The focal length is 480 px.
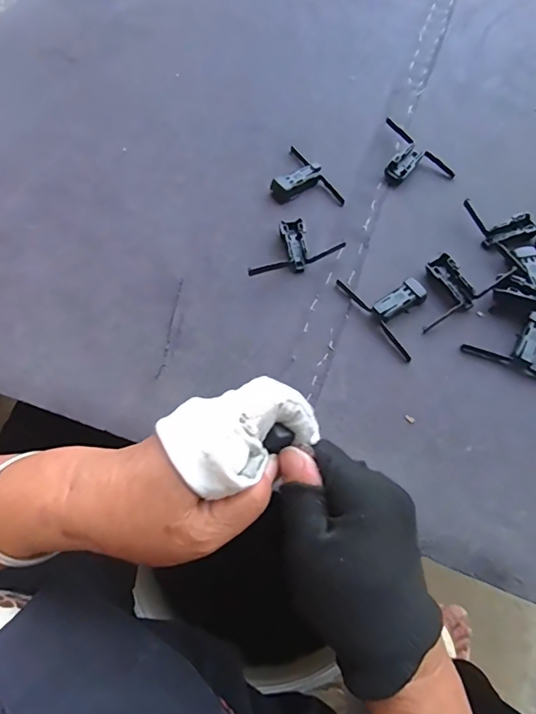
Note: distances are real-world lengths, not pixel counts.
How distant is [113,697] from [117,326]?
23.9 centimetres

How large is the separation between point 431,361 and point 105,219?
11.94 inches

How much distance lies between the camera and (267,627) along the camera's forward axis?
0.546m

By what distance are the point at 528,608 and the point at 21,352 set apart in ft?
2.663

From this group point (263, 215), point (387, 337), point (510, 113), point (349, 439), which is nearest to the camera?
point (349, 439)

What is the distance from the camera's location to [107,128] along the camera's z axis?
481mm

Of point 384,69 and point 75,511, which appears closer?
point 75,511

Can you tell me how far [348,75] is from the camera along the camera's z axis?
1.696ft

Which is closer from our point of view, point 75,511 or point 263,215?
point 75,511

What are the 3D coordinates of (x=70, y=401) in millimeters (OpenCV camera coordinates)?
(-141, 32, 343)

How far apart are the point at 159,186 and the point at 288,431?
0.296m

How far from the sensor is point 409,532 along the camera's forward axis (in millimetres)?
247

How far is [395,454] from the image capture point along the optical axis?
324 mm

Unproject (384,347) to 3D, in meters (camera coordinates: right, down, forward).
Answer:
(0.089, -0.008, 0.362)

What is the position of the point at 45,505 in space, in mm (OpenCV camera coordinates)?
(-108, 72, 234)

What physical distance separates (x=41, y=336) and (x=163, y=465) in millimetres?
201

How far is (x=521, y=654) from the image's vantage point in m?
0.719

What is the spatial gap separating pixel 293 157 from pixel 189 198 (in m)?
0.114

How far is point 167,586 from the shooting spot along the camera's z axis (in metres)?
0.553

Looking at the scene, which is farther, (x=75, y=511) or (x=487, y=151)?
(x=487, y=151)

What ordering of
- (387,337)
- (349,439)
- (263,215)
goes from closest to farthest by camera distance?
(349,439)
(387,337)
(263,215)

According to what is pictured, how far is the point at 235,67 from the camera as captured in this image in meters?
0.522

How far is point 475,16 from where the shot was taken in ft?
1.891
